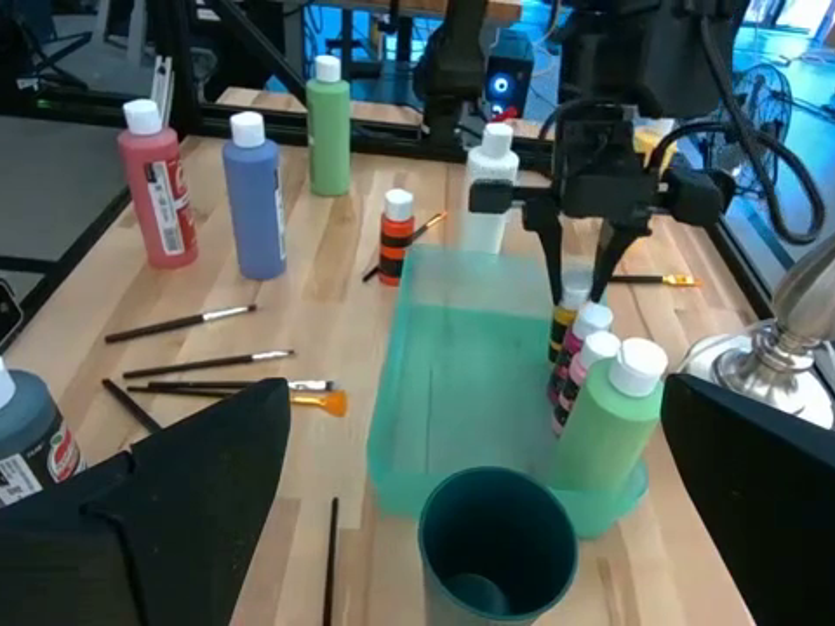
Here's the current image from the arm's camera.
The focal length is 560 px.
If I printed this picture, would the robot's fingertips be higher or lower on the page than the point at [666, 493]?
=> higher
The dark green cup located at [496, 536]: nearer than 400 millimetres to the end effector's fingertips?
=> yes
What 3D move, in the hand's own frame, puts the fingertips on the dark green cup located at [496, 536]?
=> 26 millimetres to the right / 196 millimetres down / 177 millimetres forward
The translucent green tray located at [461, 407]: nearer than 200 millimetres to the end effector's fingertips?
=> no
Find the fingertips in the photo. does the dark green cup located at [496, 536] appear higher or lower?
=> lower
